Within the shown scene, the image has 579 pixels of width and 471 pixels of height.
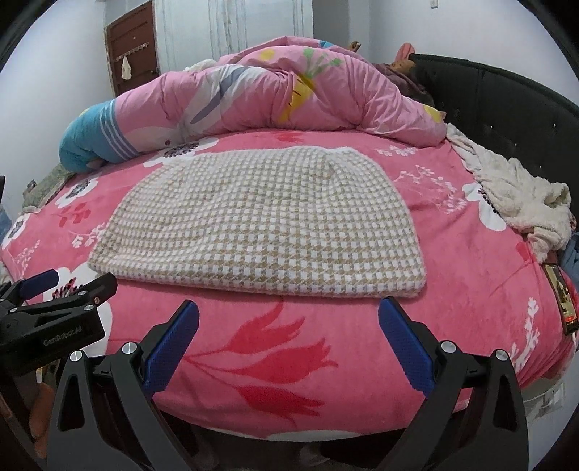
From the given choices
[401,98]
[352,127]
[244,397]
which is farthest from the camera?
[352,127]

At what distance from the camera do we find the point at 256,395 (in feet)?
0.530

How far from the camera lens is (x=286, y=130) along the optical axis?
643mm

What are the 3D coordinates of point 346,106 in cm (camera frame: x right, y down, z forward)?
(18.7, -41.8, 60.0)

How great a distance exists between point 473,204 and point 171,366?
53.2 centimetres

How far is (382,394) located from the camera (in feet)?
0.493

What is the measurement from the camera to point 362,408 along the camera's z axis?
146mm

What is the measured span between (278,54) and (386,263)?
0.682 metres

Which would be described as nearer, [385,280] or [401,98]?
[385,280]

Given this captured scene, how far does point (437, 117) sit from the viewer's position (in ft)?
1.896

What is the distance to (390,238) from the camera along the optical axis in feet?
0.820

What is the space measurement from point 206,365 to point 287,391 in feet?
0.263

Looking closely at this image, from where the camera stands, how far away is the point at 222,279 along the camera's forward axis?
225 mm

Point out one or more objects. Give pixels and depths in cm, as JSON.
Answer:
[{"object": "doubled-looking slab mid-bed", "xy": [271, 362], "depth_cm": 18.3}, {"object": "checked garment", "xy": [261, 221], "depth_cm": 26.1}]

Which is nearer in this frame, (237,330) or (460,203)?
(237,330)

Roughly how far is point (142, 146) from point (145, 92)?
19.1 centimetres

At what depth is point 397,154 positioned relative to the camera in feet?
1.646

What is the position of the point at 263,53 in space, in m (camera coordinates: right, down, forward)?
(-0.075, -0.601, 0.540)
